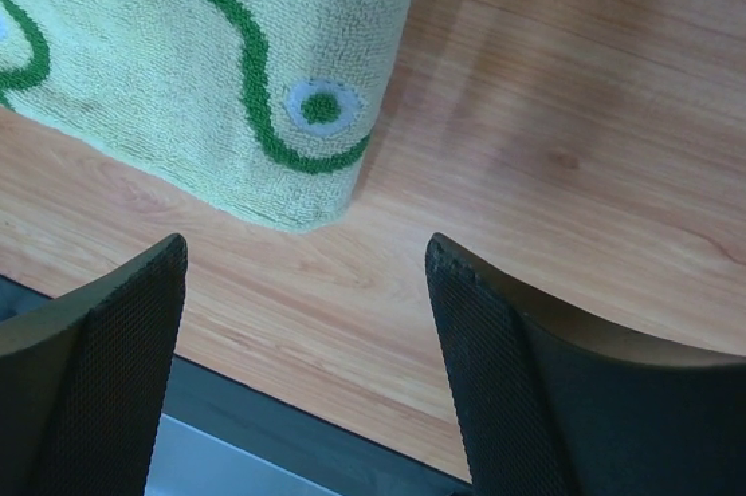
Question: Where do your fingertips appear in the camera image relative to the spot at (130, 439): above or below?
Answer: above

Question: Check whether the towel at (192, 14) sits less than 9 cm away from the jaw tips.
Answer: yes

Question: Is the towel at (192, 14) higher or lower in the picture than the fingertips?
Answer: higher

